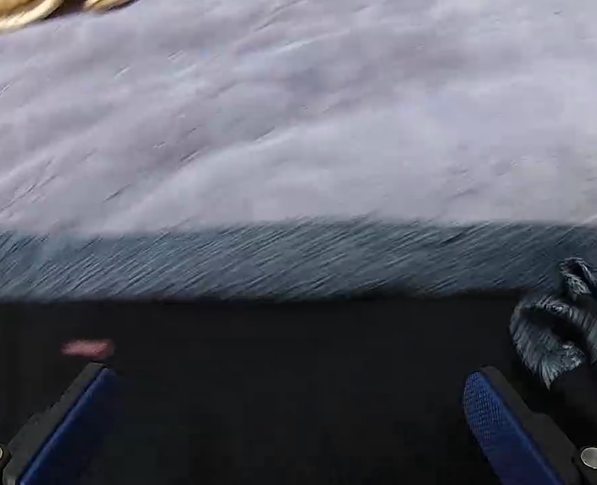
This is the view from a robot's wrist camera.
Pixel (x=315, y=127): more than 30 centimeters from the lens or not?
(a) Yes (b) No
b
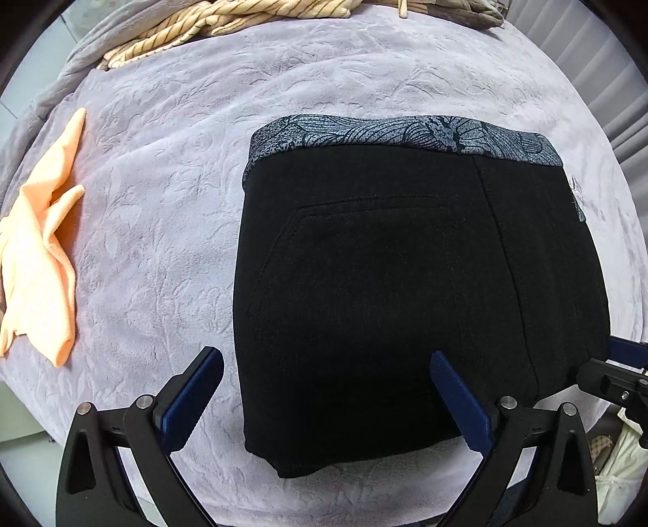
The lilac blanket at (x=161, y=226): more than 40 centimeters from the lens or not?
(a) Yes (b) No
b
